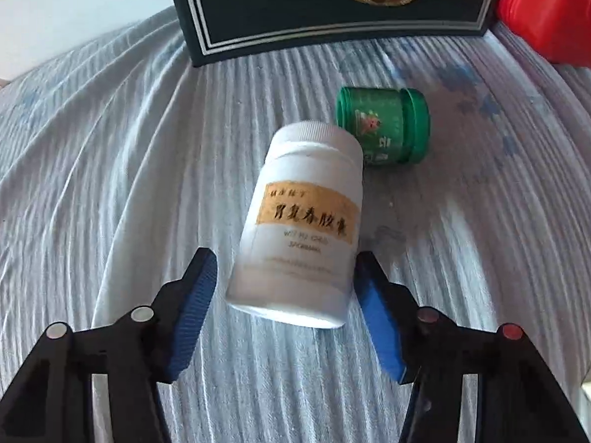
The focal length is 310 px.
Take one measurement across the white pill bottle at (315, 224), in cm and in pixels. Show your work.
Actual size ≈ 3.7 cm
Opposite edges: (249, 208), (358, 236)
Size in pixels = √((358 - 249)² + (236 - 208)²) = 113 px
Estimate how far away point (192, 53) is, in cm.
21.2
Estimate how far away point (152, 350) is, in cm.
6.3
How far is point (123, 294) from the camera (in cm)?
13.1
